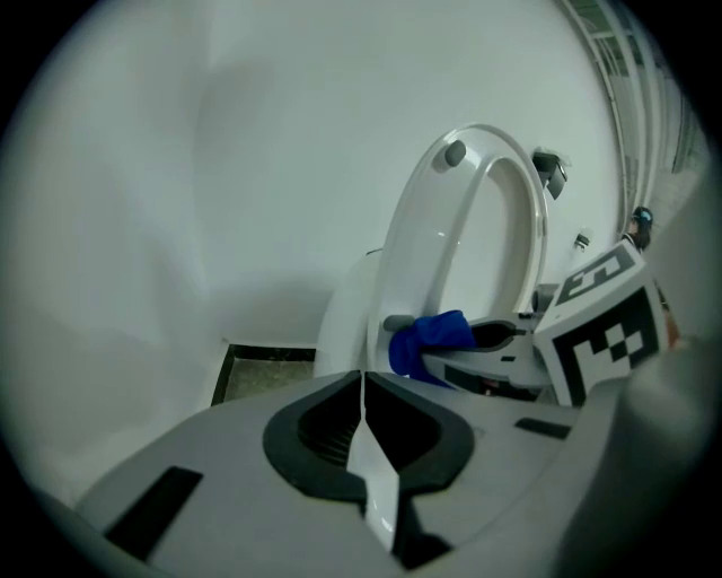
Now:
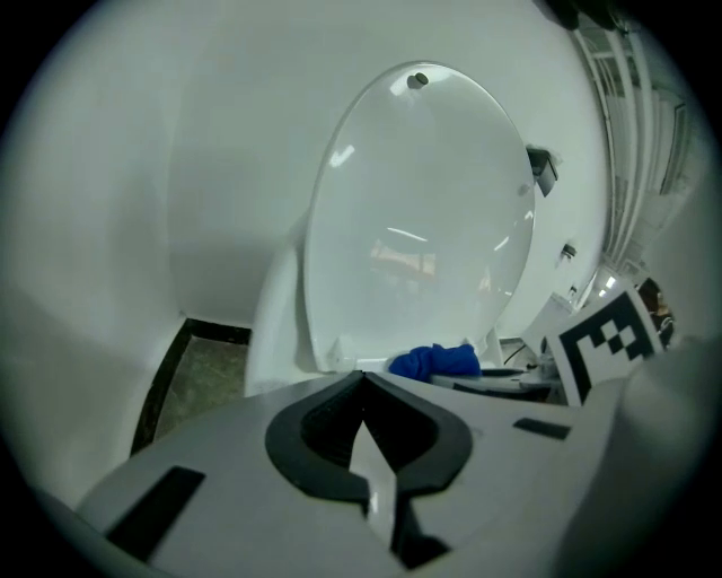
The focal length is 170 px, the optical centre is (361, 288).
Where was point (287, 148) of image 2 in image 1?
[306, 194]
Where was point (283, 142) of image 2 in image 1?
[302, 189]
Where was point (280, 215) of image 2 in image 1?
[308, 255]
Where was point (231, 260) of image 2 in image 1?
[268, 295]
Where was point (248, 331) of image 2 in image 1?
[286, 350]
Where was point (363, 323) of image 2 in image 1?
hidden
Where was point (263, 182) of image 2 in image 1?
[289, 228]
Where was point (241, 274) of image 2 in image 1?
[278, 306]
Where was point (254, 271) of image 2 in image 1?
[289, 303]
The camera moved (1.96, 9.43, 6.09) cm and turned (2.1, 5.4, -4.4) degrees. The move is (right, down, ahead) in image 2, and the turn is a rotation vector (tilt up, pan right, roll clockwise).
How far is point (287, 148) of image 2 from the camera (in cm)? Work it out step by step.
Match in image 1: (306, 194)
Lens distortion: too large to triangulate
Estimated depth ~ 30.5 cm
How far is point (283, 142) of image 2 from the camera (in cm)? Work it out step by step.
Match in image 1: (302, 189)
Lens distortion: too large to triangulate
Estimated depth ~ 29.6 cm
